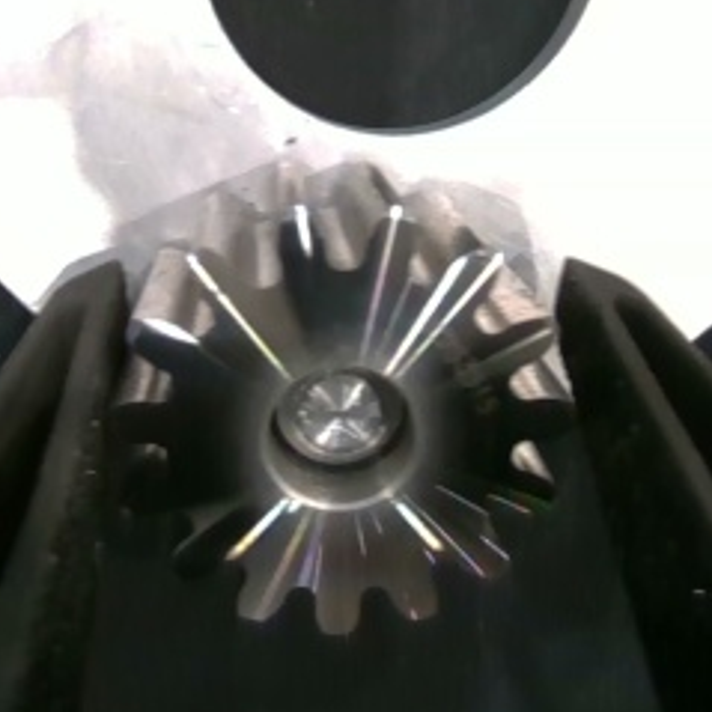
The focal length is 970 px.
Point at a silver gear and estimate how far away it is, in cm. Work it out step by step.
Pixel: (347, 397)
Opposite edges: (131, 357), (540, 439)
Size in pixels = √((540 − 131)² + (439 − 357)²) = 417 px
Physical size ≈ 4.6 cm
Distance = focal length × physical size ÷ size in pixels = 970 × 4.6 ÷ 417 = 10.7 cm
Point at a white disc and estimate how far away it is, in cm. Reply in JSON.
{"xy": [671, 150], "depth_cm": 12.6}
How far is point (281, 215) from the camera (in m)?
0.113
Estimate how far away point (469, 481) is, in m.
0.108
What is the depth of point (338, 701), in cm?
16.2
